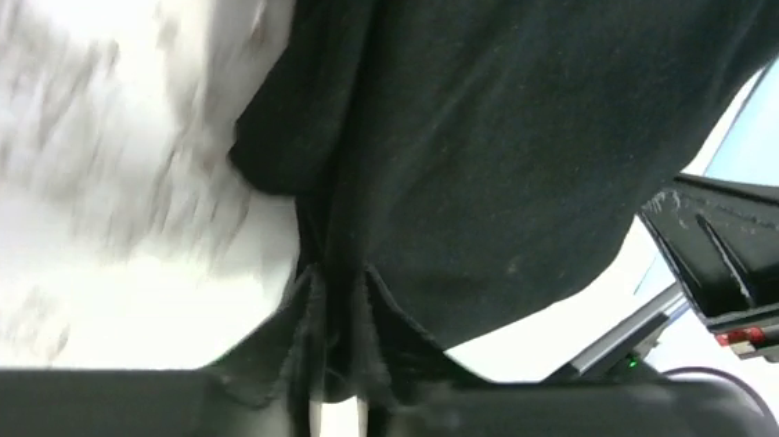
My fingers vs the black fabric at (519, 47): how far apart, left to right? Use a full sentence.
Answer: The lateral shift required before the jaws line up with the black fabric at (519, 47) is 5.4 cm right.
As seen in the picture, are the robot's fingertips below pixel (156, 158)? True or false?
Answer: True.
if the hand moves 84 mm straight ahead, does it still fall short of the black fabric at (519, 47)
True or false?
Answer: false
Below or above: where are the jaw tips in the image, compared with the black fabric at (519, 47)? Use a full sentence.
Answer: The jaw tips appear below the black fabric at (519, 47) in the image.
